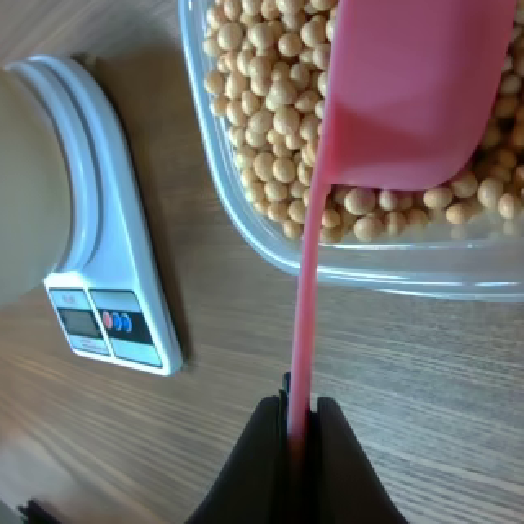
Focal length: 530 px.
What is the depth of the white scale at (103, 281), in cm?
35.1
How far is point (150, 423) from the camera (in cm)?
39.9
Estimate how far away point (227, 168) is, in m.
0.161
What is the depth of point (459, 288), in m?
0.117
